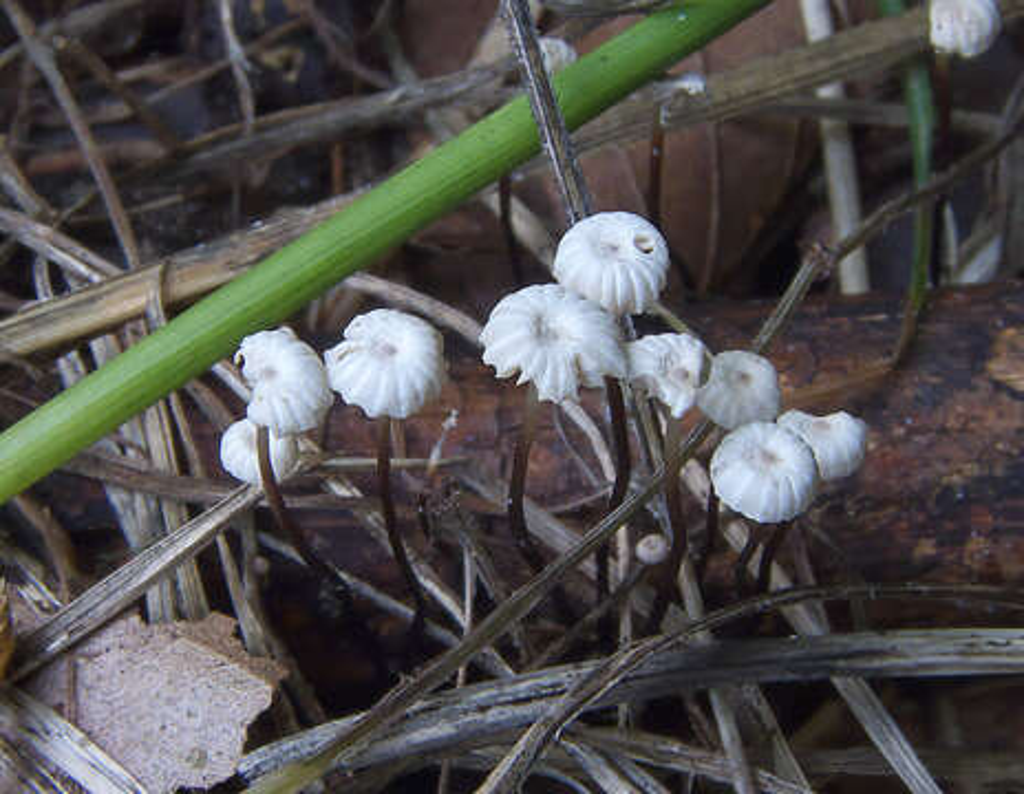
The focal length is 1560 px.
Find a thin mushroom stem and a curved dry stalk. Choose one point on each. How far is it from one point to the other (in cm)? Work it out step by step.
Thin mushroom stem: at (614, 488), depth ~ 9.9 cm
Curved dry stalk: at (396, 532), depth ~ 9.9 cm
Difference across the image ~ 1.4 cm
Depth difference = 9.9 - 9.9 = 0.0 cm
Straight-line distance = sqrt(difference across the image**2 + depth difference**2) = sqrt(1.4**2 + 0.0**2) = 1.4 cm
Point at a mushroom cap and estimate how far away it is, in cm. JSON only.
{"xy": [552, 340], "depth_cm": 8.6}
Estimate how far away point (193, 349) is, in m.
0.091
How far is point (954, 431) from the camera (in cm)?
10.5
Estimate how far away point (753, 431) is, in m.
0.090
